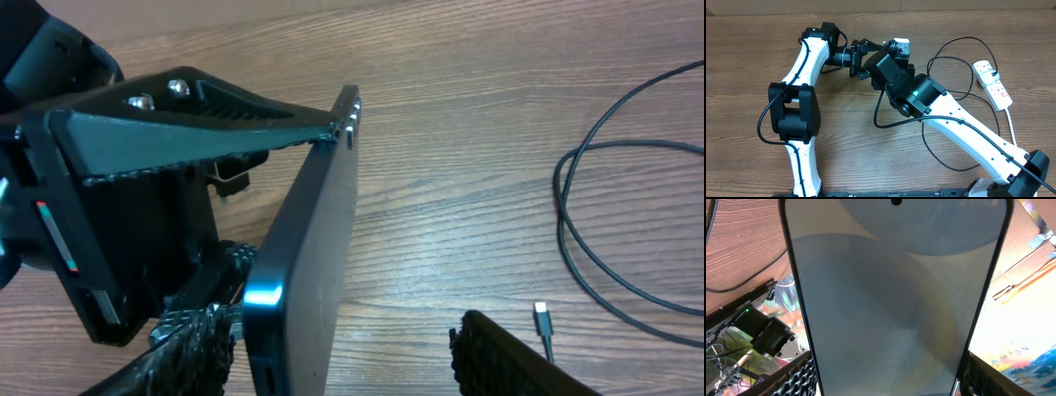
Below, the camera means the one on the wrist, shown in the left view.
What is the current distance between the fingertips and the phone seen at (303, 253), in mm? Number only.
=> 33
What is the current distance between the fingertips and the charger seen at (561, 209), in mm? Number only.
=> 315
